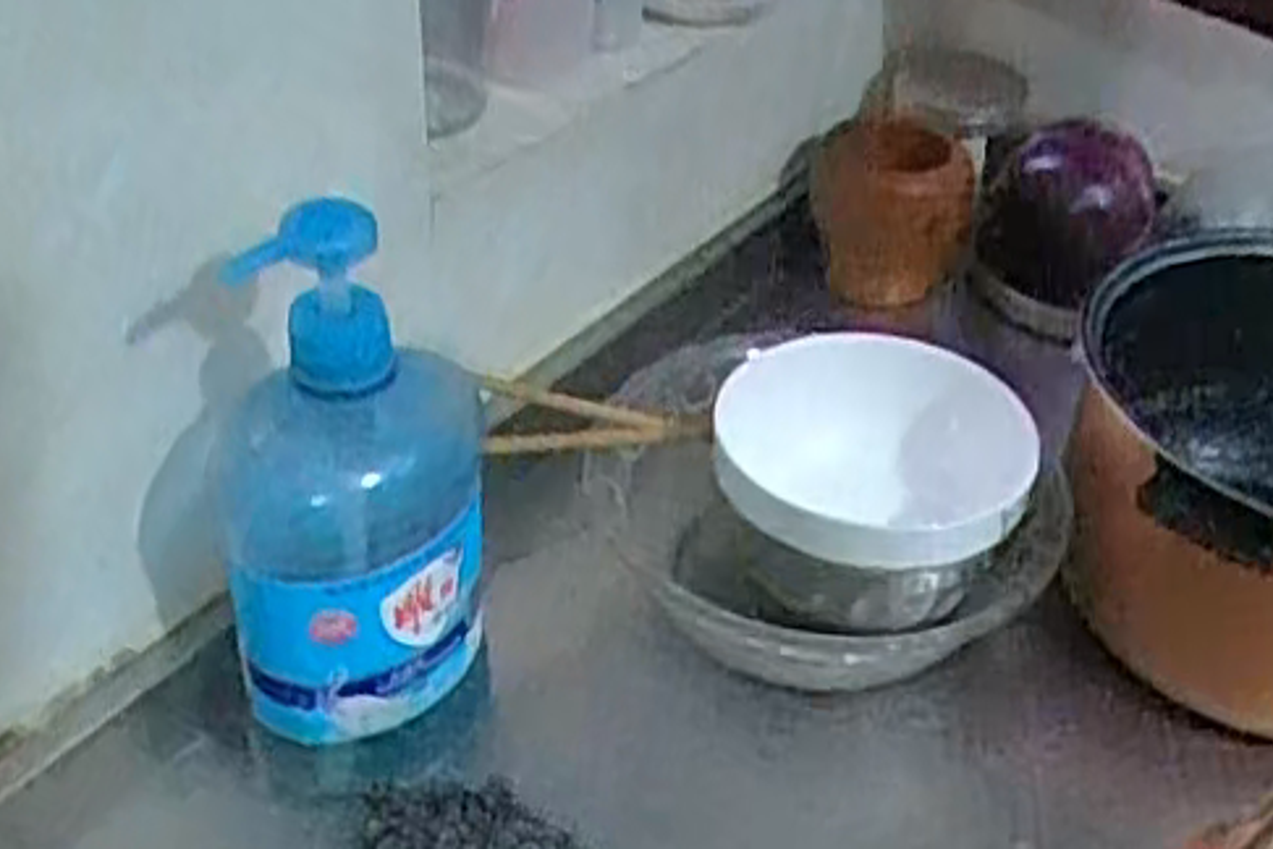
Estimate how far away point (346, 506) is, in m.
0.54
